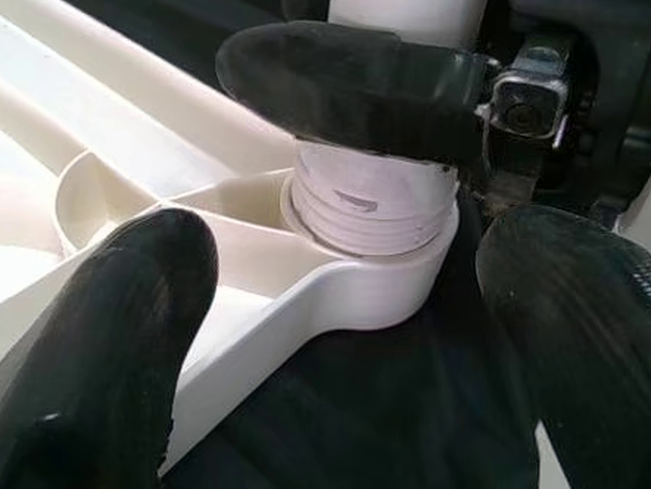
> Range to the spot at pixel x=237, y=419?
About 14.9 cm
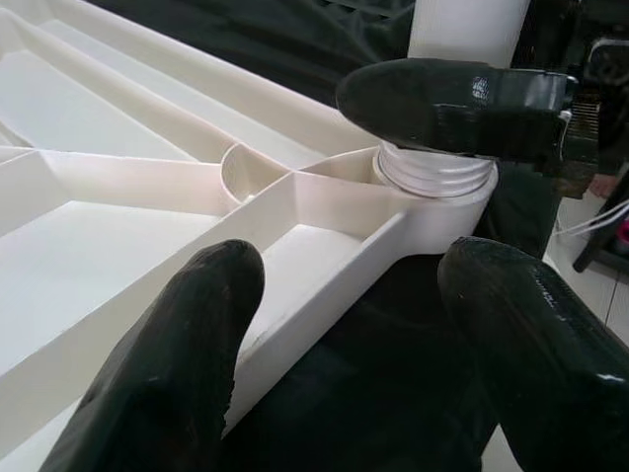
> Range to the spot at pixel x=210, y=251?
About 8.7 cm
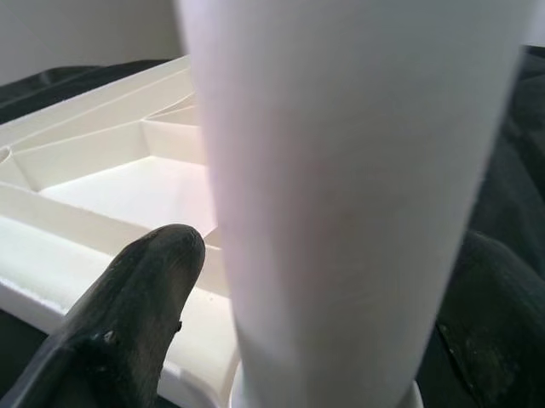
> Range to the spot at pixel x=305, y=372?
About 6.4 cm
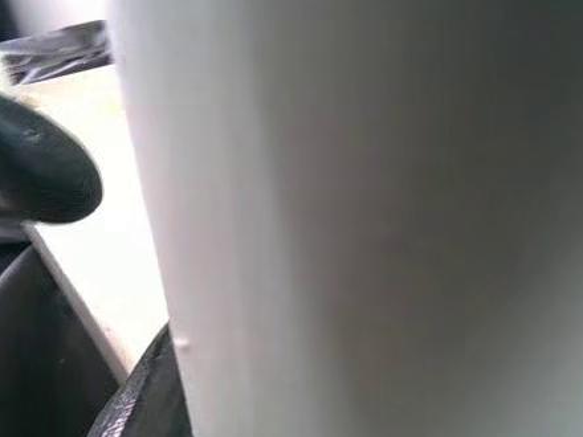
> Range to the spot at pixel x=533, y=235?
About 4.8 cm
